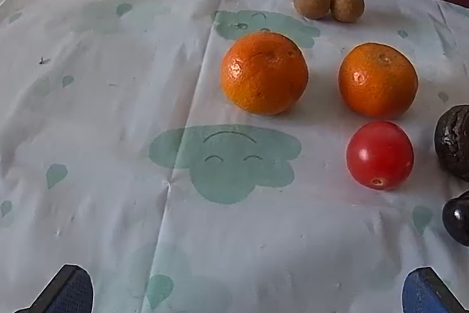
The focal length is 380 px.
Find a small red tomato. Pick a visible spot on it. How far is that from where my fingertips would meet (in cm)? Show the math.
Where the fingertips would meet: at (247, 257), depth: about 13.1 cm
Small red tomato: at (381, 150), depth: about 15.5 cm
Ahead = object depth - fingertip depth = 15.5 - 13.1 = 2.4 cm
Right of the fingertips: about 5.6 cm
Down from the fingertips: about -3.8 cm
Distance = sqrt(ahead^2 + right^2 + down^2) = sqrt(2.4^2 + 5.6^2 + (-3.8)^2) = 7.2 cm
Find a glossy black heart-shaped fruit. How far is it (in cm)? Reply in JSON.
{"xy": [467, 215], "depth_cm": 14.4}
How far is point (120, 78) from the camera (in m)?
0.203
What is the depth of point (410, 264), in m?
0.150
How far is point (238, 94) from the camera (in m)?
0.173
